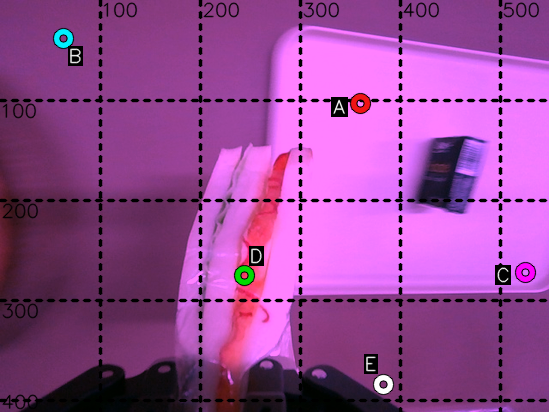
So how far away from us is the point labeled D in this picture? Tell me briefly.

Around 5.3 inches.

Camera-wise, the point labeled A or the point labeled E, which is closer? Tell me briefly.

The closer one is the point labeled A.

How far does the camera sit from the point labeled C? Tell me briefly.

It's about 16.4 inches away.

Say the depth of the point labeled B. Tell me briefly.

Roughly 11.4 inches.

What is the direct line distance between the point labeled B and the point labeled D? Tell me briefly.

About 11.5 inches, straight-line.

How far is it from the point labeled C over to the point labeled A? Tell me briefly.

I'd say 12.0 inches.

